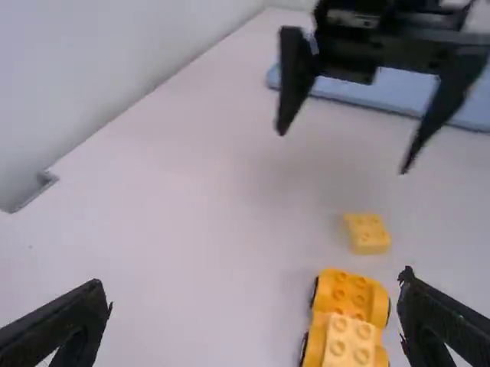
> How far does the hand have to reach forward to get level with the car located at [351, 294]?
about 11.1 centimetres
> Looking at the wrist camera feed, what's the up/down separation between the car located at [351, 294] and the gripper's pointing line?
down by 11.6 centimetres
